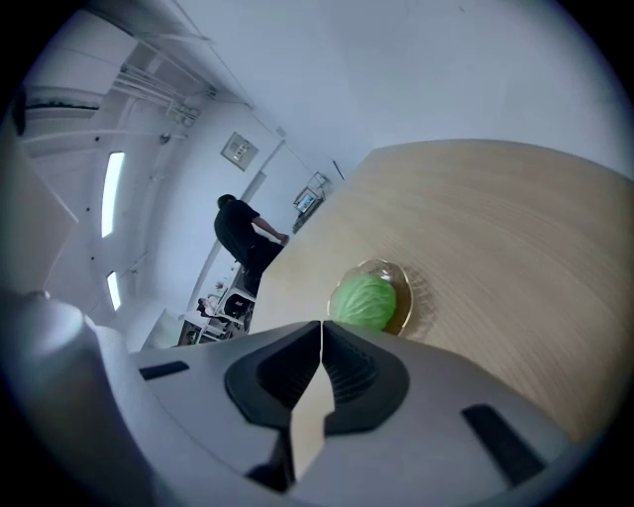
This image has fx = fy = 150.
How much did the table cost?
I can't tell the table's price from the photo.

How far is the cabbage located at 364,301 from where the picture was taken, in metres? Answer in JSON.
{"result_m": 0.192}

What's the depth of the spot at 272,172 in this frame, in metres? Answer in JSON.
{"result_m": 2.408}

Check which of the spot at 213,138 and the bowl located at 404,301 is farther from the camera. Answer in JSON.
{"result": "spot at 213,138"}

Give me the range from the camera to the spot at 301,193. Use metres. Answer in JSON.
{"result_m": 2.443}

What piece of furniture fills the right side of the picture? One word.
Table

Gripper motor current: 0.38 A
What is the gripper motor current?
0.38 A

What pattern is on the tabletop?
Light wood grain

